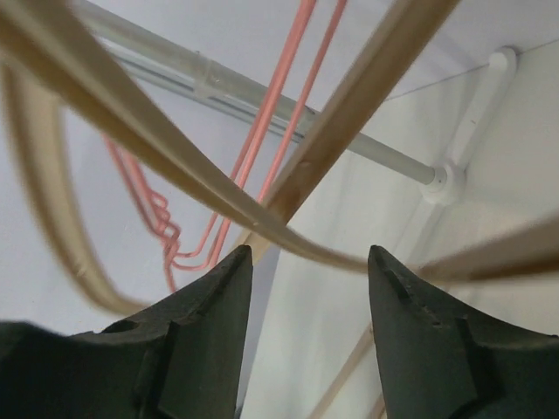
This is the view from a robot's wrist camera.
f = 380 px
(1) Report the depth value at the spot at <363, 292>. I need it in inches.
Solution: It's about 23.6 in away.
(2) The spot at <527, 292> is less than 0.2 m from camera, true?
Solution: nope
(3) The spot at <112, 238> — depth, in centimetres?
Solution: The camera is 81.3 cm from the spot at <112, 238>.
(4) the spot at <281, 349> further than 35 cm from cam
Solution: yep
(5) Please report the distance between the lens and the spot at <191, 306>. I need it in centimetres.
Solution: 8.8 cm or so.
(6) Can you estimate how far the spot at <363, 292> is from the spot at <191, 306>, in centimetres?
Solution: Around 54.6 cm, point to point.
